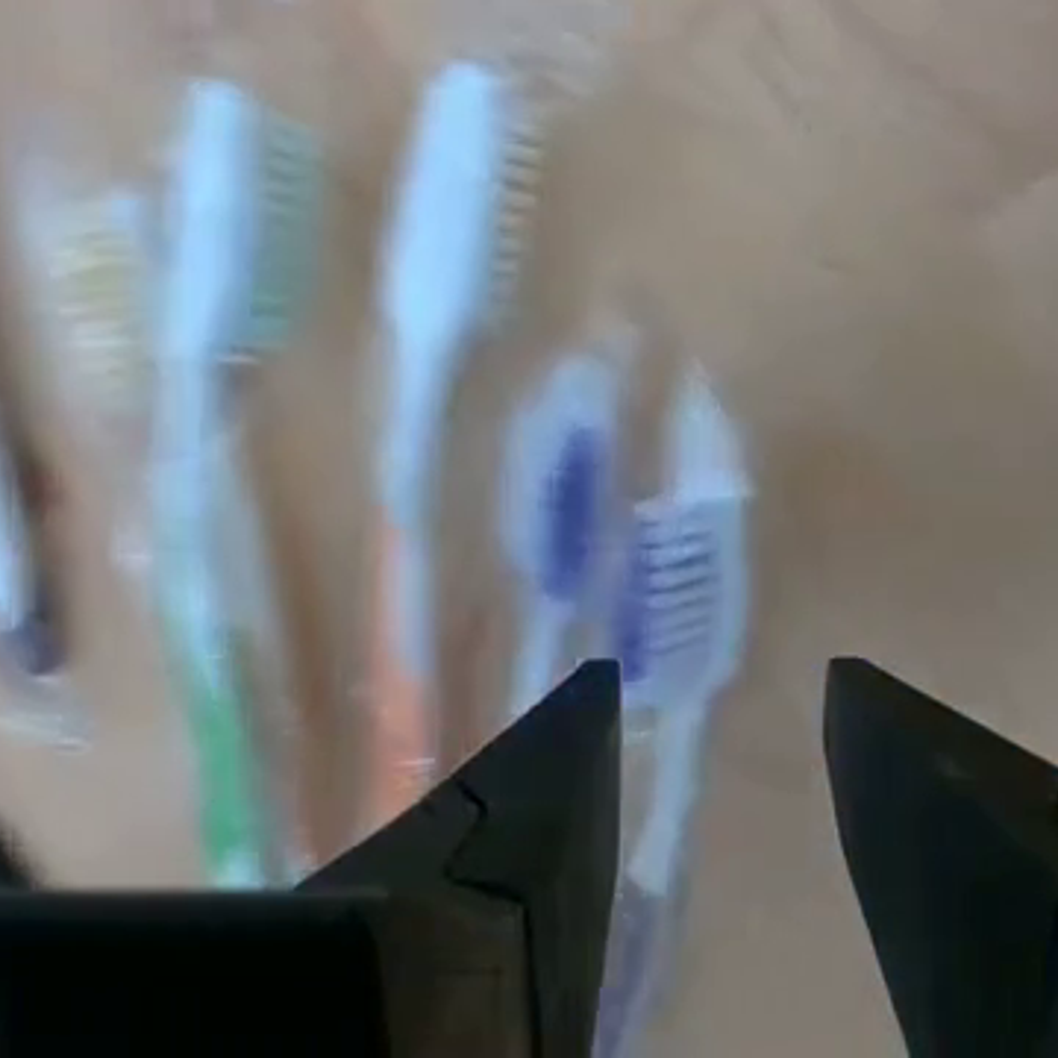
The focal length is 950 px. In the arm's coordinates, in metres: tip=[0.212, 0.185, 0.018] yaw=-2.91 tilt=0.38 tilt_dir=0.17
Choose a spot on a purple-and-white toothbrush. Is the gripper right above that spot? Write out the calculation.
Purple-and-white toothbrush: at (689, 603)
Where the gripper would land: (767, 617)
Gap right in the image ~ -0.011 m
Gap up in the image ~ 0.001 m
Image right, in the arm's axes = (cos(yaw), sin(yaw)) = (cos(-2.91), sin(-2.91)) = (-0.973, -0.230)
Image up, in the arm's axes = (-sin(yaw), cos(yaw)) = (0.230, -0.973)
Move = gap right * image right + gap up * image up = -0.011 * (-0.973, -0.230) + 0.001 * (0.230, -0.973) = (0.011, 0.002) m
Target = tip + move = (0.212, 0.185) + (0.011, 0.002) = (0.223, 0.187) m
Length of the move = sqrt(0.011**2 + 0.002**2) = 0.011 m
Lined up (within 0.02 m)? 0.011 < 0.02, so yes
